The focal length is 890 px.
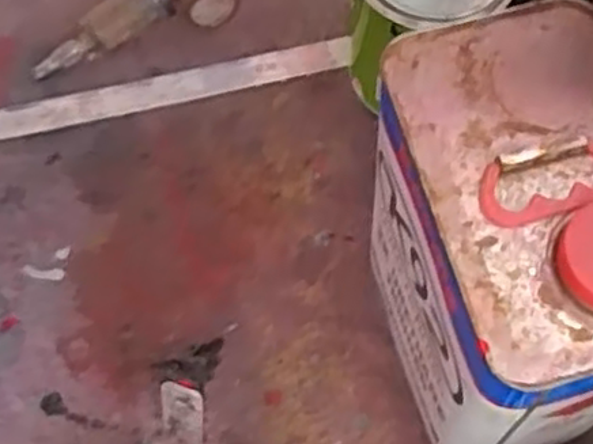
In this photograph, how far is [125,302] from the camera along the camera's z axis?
615 mm

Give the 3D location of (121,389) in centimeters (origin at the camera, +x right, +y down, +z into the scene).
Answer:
(-11.2, 10.8, 58.6)

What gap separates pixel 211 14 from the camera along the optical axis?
65.4 cm

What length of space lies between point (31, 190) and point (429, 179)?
384 mm

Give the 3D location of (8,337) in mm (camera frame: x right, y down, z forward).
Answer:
(-194, 78, 618)

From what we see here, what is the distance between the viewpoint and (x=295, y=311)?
609 millimetres

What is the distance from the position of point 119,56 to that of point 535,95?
0.401 metres

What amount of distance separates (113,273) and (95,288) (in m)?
0.016

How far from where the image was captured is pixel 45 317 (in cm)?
62.1

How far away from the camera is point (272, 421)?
58.0cm

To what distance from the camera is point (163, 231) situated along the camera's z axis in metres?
0.636

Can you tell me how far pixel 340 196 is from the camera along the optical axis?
645 millimetres

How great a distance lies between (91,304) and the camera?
2.033ft

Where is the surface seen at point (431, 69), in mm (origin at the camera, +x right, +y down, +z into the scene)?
(61, -68, 393)

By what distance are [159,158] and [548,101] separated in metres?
0.349

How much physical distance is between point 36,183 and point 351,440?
296mm

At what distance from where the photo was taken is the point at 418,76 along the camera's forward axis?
0.392m
